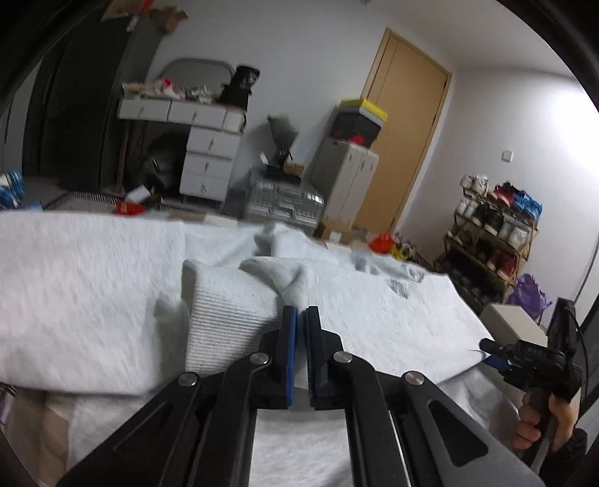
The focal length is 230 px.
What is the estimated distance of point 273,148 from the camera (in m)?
1.325

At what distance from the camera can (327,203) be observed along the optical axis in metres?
1.215

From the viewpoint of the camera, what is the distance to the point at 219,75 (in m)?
0.998

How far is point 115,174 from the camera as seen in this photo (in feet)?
3.505

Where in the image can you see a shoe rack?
[494,232]

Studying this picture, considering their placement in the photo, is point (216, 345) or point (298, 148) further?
point (298, 148)

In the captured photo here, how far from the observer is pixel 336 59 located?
3.541 ft

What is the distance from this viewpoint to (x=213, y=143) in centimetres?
99.1

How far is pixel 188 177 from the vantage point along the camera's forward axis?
1055 mm

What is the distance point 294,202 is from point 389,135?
0.920m

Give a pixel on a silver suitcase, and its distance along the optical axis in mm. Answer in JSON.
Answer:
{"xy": [281, 202], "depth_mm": 1069}

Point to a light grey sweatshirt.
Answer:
[374, 311]

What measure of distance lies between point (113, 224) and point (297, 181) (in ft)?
3.641

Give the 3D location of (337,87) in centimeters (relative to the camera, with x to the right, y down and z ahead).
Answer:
(22.7, -106.6, 118.7)

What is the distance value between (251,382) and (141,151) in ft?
5.253

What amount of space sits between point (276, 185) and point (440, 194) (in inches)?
44.37

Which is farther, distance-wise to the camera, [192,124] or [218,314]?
[192,124]

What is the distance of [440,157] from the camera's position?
1372mm

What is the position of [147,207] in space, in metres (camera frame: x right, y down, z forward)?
(-0.756, -0.233, 0.936)

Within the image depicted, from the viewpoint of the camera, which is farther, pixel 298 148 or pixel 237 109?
pixel 298 148
